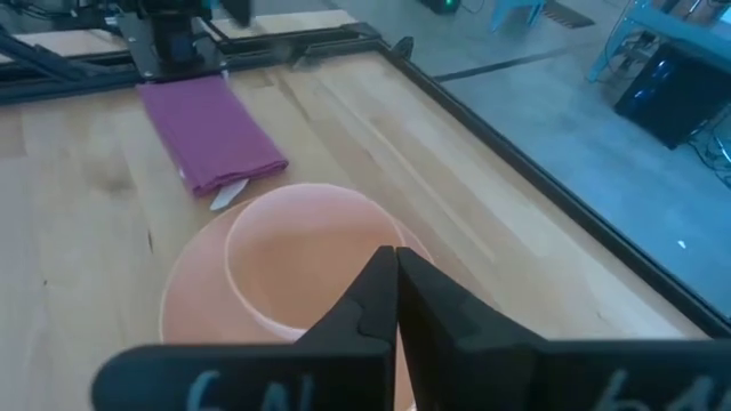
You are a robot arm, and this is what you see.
(1) Depth to the bowl at <296, 239>, please.
Solution: Close to 16 in.
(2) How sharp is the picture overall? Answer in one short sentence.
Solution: The picture looks a bit soft and hazy rather than crisp.
(3) Quick check: how far is the surface at <98, 56> from the surface at <337, 61>?
Solution: Somewhere around 15 in.
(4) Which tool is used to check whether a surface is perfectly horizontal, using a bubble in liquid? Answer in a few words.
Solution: A spirit level
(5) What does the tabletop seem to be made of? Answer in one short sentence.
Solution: The tabletop seems to be made of light-coloured wood.
(6) From this vantage point, how far off is the surface at <103, 168>?
Solution: About 18 in from the camera.
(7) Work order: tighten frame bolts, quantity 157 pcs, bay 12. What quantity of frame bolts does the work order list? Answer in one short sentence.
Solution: The work order lists 157 pcs of frame bolts.
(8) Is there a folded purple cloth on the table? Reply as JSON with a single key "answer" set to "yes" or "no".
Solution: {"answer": "yes"}
(9) What distance is there between the surface at <83, 178> and the bowl at <296, 239>?
Solution: ~11 in
